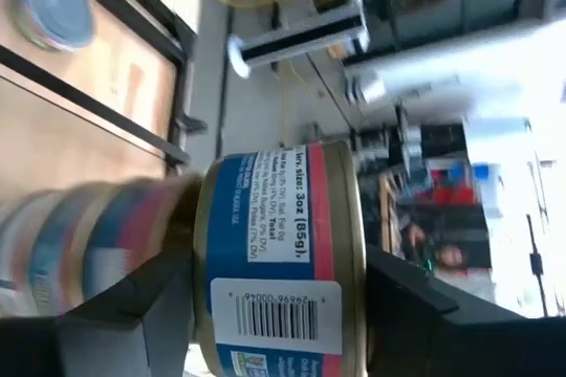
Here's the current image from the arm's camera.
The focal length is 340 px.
Q1. Check the distance from my fingertips to the blue-and-red labelled tin at x=280, y=266. Measure in inches. Digits only.
A1. 1.1

